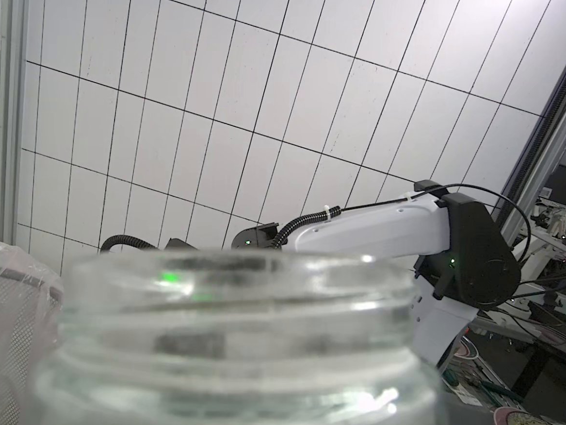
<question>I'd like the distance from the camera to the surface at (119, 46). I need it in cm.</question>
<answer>57.6</answer>
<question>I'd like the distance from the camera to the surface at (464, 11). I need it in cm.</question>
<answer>61.5</answer>
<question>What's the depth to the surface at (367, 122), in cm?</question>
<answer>65.0</answer>
